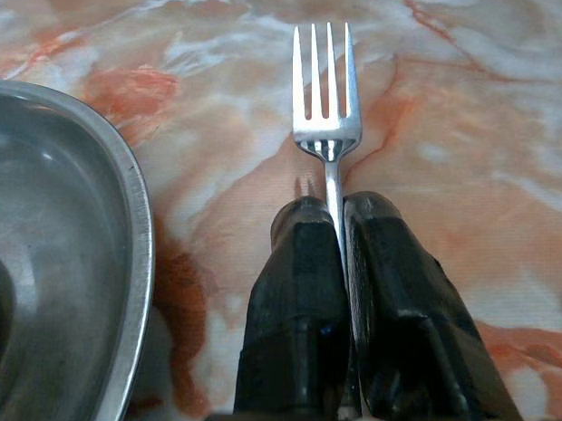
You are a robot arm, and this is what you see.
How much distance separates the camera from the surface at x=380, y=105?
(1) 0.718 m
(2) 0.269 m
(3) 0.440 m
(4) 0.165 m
(4) 0.165 m

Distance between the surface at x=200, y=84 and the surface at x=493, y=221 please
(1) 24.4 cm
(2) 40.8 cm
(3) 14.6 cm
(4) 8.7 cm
(3) 14.6 cm

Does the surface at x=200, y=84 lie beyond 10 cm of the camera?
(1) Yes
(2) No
(1) Yes

